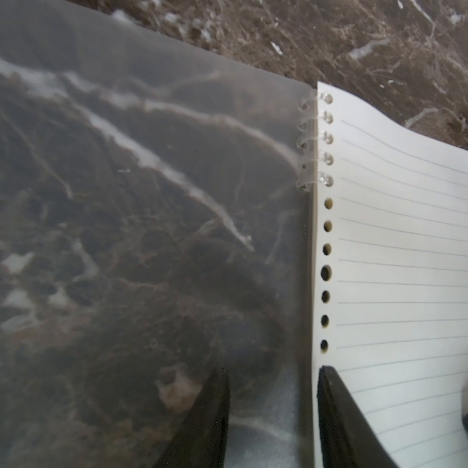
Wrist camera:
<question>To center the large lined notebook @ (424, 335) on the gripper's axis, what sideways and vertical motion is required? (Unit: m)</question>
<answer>right by 0.082 m; down by 0.021 m</answer>
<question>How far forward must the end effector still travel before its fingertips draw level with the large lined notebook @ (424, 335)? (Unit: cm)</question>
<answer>4.0 cm</answer>
